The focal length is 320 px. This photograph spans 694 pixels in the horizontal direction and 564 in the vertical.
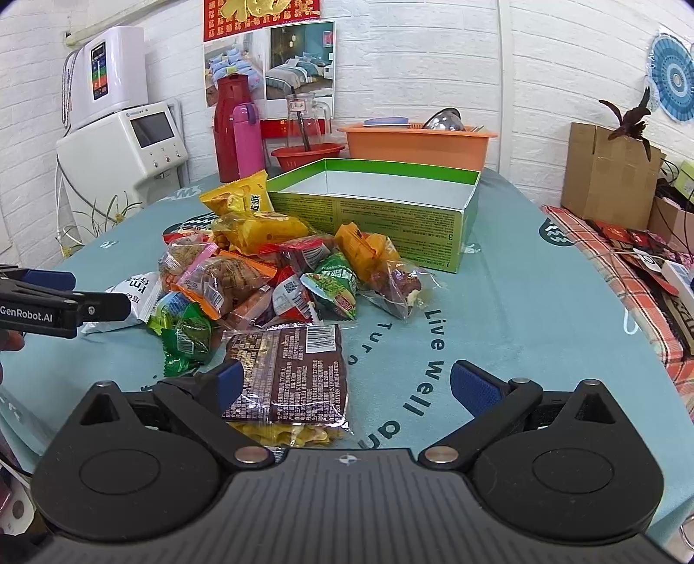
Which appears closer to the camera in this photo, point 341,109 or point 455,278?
point 455,278

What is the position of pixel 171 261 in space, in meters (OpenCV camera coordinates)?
(-0.181, -0.023, 0.293)

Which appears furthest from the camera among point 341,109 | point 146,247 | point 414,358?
point 341,109

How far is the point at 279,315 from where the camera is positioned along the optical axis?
0.245 metres

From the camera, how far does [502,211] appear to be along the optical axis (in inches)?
18.99

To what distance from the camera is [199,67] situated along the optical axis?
0.726 meters

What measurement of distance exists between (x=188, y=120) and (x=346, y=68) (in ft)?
1.673

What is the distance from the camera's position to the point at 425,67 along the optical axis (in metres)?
0.667

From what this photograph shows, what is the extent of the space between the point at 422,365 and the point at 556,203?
830 millimetres

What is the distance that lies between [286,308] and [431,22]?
80.1cm

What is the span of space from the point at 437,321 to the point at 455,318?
0.054 ft

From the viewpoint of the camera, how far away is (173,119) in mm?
813

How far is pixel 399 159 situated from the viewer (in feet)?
1.904

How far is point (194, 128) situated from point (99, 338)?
82.7cm

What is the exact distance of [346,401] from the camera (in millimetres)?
170

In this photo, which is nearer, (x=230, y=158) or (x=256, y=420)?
(x=256, y=420)

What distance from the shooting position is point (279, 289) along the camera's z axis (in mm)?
244

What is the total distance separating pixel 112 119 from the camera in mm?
615

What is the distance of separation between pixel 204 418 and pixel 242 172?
0.714 m

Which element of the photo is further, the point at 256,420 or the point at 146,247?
the point at 146,247

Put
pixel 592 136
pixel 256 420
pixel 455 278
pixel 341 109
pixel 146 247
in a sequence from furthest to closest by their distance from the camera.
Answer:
pixel 341 109
pixel 592 136
pixel 146 247
pixel 455 278
pixel 256 420

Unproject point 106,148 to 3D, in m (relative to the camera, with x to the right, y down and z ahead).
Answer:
(-0.686, -0.381, 0.662)

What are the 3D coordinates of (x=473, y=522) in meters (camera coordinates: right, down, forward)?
(0.019, 0.037, 0.037)
